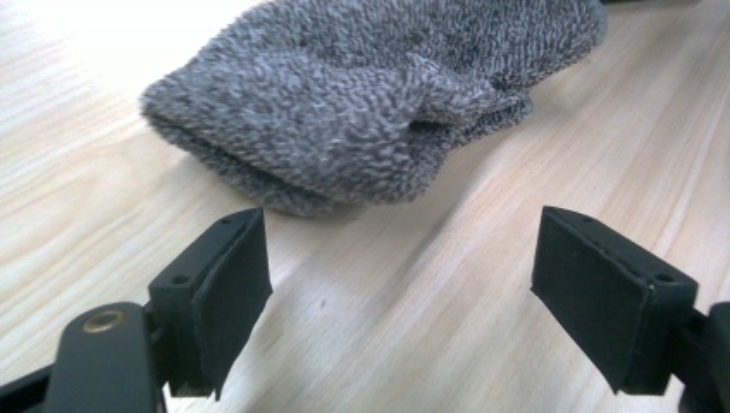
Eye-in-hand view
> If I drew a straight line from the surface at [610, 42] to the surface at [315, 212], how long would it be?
18.8 cm
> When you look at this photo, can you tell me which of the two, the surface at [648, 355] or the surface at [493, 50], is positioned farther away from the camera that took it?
The surface at [493, 50]
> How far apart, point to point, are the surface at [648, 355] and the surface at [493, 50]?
10.8 cm
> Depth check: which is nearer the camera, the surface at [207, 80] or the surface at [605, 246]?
The surface at [605, 246]
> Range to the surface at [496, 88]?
13.7 cm
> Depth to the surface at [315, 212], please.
13.0 cm
